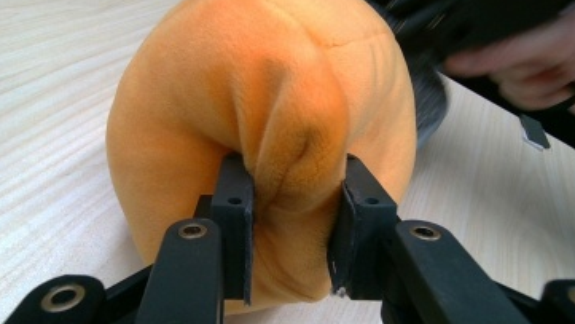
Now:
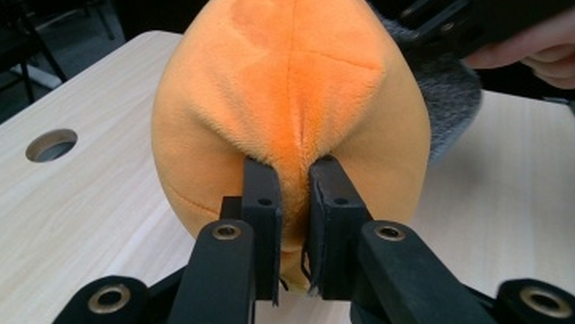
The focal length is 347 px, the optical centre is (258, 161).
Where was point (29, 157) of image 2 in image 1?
out of view
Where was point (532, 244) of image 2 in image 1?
[470, 207]
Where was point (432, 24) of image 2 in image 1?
moved
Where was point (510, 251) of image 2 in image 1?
[450, 206]
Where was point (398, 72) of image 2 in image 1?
moved
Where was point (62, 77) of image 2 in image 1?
out of view
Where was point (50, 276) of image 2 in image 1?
out of view
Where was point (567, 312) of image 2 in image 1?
on the gripper
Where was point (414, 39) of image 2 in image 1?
moved
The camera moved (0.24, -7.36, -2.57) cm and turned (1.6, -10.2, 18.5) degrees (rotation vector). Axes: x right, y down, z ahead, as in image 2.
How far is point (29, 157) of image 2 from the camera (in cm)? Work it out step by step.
Match in image 1: out of view, so can't triangulate
Depth ≈ 34.1 cm
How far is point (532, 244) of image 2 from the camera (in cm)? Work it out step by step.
Match in image 1: (470, 207)
Lens distortion: small
Corrected for the turn = (470, 207) rotated by (-1.6, 10.2, -18.5) degrees = (572, 133)
Disparity in y = 133 − 244 = -111 px
Pixels from centre = 133 − 161 = -28 px
Depth = (focal length × move down − pixels from centre × move ahead) / disparity = (347 × (-7.36) − (-28) × (-2.57)) / (-111) = (-2553.92 − 71.96) / (-111) = -2625.88 / (-111) = 23.7 cm
